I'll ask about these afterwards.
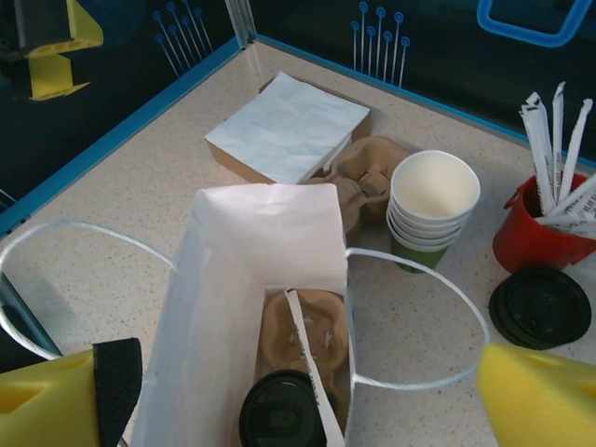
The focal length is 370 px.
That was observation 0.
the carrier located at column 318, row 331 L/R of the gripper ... right
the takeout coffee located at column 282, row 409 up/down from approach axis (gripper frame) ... down by 8.7 inches
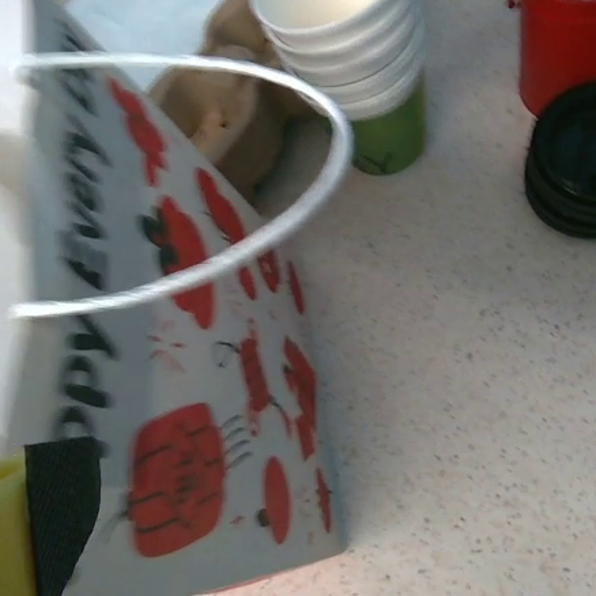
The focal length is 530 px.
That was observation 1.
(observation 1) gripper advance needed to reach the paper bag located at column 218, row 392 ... 4.0 inches
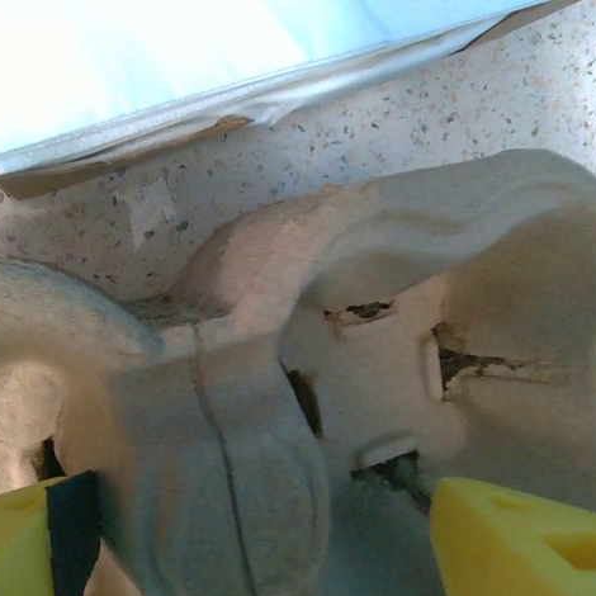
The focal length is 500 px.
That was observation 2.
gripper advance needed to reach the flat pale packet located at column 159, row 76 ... 1.7 inches
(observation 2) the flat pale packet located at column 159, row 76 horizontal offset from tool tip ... left by 0.8 inches
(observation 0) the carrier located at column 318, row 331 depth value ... 18.5 inches
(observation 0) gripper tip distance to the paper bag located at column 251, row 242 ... 10.8 inches
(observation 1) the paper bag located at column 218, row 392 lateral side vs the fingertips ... left
